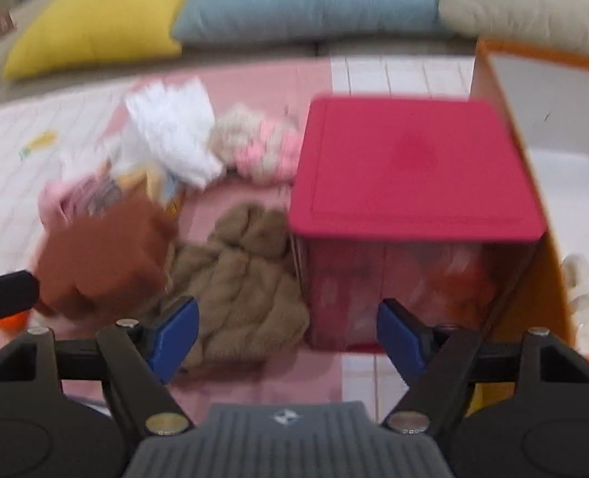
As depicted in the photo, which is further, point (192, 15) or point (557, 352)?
point (192, 15)

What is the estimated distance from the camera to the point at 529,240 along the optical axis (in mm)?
160

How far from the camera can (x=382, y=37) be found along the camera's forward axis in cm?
57.1

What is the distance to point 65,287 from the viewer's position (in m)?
0.22

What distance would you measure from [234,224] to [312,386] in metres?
0.12

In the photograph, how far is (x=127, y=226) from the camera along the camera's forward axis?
223mm

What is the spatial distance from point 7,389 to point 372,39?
639 mm

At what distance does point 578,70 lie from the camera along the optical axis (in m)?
0.29

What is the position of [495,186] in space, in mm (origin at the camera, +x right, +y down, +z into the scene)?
(97, -24, 180)

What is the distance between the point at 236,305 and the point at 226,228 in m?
0.06

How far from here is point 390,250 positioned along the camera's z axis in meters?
0.19

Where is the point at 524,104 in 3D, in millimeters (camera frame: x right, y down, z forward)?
(220, -123, 332)

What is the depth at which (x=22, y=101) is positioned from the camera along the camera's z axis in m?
0.59

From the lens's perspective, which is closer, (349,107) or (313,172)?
(313,172)

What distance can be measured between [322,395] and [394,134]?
15.9 centimetres

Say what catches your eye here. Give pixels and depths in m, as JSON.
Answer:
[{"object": "orange box", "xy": [555, 295], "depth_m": 0.145}, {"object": "red box", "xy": [411, 179], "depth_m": 0.189}]

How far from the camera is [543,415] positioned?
0.180ft

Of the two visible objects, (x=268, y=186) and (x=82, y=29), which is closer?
(x=268, y=186)
